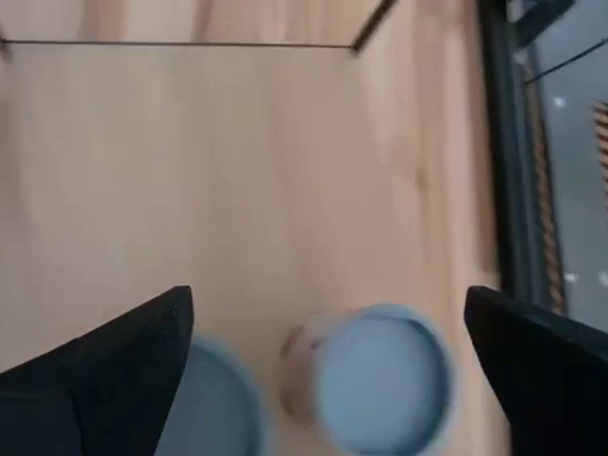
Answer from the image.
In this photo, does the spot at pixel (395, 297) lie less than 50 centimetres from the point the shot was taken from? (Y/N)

Y

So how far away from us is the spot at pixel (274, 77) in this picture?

Estimated at 25.1 centimetres.

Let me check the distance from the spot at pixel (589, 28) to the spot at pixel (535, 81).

Straight line: 56.8 centimetres.

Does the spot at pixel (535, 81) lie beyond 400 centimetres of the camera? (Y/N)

N

